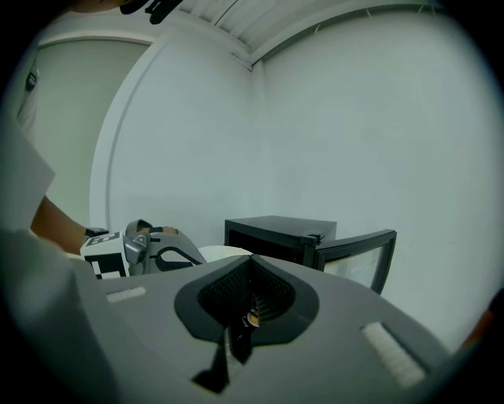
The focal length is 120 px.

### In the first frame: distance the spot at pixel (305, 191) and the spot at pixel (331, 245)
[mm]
511 millimetres

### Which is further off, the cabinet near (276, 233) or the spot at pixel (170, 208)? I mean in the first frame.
the spot at pixel (170, 208)

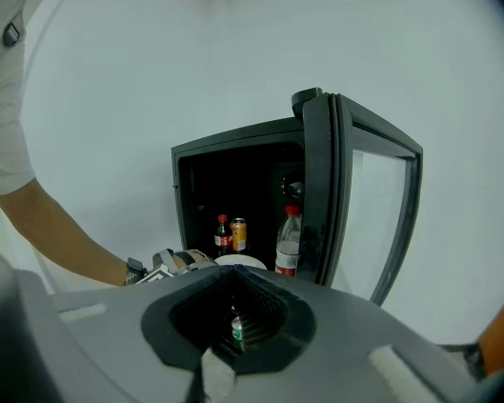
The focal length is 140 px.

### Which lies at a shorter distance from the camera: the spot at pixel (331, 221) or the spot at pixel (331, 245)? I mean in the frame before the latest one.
the spot at pixel (331, 245)

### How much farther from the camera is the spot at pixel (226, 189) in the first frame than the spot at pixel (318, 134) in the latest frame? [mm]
707 millimetres

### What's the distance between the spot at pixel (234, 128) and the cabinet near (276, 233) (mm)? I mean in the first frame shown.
880 millimetres

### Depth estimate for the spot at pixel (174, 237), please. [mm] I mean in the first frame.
169 millimetres

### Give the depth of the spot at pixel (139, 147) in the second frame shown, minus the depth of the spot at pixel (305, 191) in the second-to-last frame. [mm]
-194 millimetres

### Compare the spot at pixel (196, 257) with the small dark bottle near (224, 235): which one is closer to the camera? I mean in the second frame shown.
the spot at pixel (196, 257)

